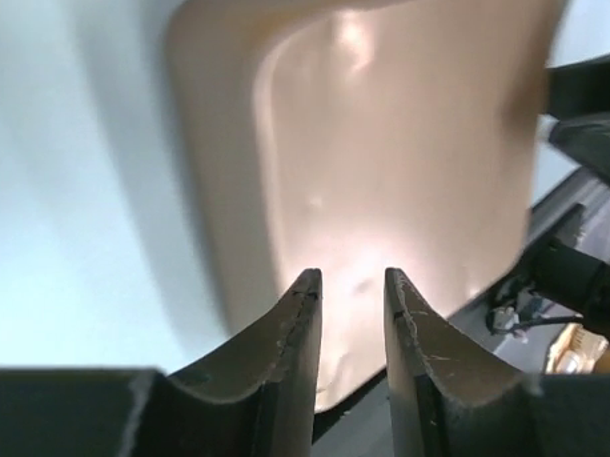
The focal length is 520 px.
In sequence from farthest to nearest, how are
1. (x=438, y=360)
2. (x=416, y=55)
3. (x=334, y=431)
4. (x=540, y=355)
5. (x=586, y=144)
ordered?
(x=540, y=355), (x=334, y=431), (x=586, y=144), (x=416, y=55), (x=438, y=360)

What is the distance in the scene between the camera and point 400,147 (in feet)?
0.708

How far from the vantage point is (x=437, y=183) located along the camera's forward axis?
24.4 cm

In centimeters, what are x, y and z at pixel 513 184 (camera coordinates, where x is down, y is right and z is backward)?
(-2.6, 12.2, -29.4)

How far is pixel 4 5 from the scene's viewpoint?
16.4cm

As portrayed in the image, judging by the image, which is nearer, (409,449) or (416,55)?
(409,449)

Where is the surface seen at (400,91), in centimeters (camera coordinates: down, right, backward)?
(-5.5, 3.8, -20.4)

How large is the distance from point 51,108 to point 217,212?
0.074 meters

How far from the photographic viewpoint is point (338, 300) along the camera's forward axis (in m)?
0.228

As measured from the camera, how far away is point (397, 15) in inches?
7.46

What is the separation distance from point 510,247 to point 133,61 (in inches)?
9.60

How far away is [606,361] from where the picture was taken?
815 millimetres

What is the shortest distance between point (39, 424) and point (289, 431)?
6.6 centimetres

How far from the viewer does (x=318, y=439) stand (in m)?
0.380

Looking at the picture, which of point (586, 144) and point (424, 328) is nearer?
point (424, 328)

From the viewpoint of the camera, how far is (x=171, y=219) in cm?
23.1

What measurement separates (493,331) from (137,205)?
0.435 m

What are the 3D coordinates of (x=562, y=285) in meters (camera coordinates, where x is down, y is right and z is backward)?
(0.060, 0.267, -0.515)

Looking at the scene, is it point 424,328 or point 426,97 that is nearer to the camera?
point 424,328

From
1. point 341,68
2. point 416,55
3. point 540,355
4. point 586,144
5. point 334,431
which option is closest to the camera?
point 341,68

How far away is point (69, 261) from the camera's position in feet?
0.680

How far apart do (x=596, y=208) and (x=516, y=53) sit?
20.01 inches

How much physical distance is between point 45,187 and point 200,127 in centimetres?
5.8
